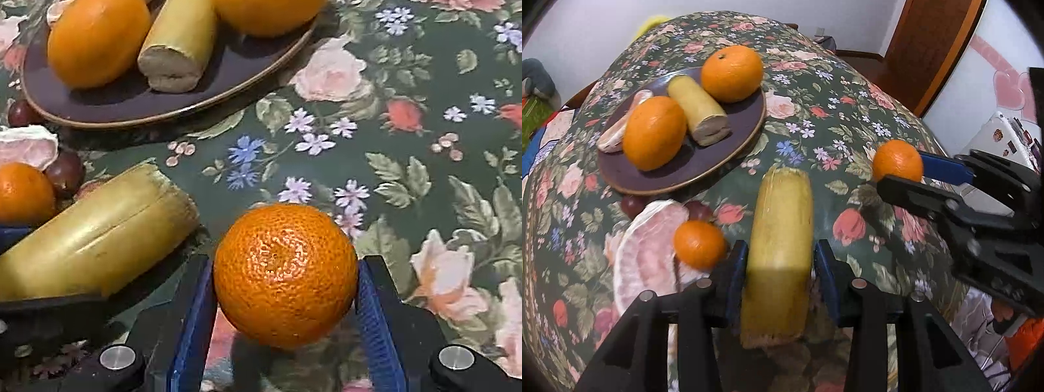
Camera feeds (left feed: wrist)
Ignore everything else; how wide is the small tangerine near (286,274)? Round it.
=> 3 centimetres
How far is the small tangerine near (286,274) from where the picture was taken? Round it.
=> 10 centimetres
